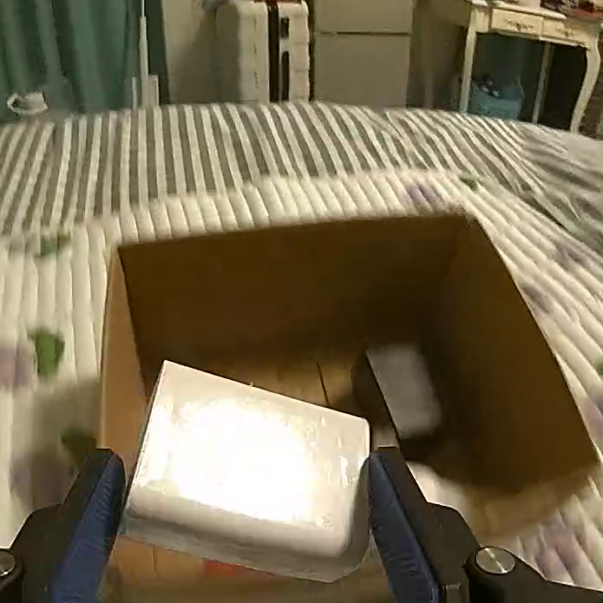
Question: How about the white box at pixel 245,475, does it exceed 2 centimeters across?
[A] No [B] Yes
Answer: [B]

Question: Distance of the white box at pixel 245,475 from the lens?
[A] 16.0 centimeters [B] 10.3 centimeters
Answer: [B]

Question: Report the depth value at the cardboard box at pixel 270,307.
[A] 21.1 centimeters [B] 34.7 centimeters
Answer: [B]

